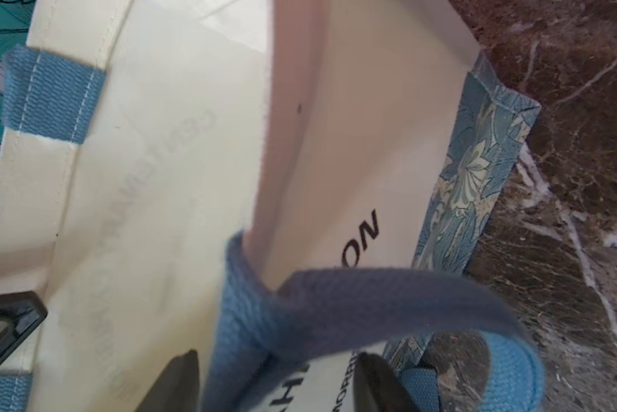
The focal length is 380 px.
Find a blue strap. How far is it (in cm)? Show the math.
Location: (51, 86)
Opposite edges: (37, 134), (57, 56)
Size in the image = √((57 − 37)² + (134 − 56)²) = 81 px
Physical size ≈ 3.7 cm
Depth = focal length × physical size ÷ size in the image = 380 × 3.7 ÷ 81 = 17.4 cm
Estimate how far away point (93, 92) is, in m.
0.186
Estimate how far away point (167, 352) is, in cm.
20.6
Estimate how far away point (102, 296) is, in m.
0.217
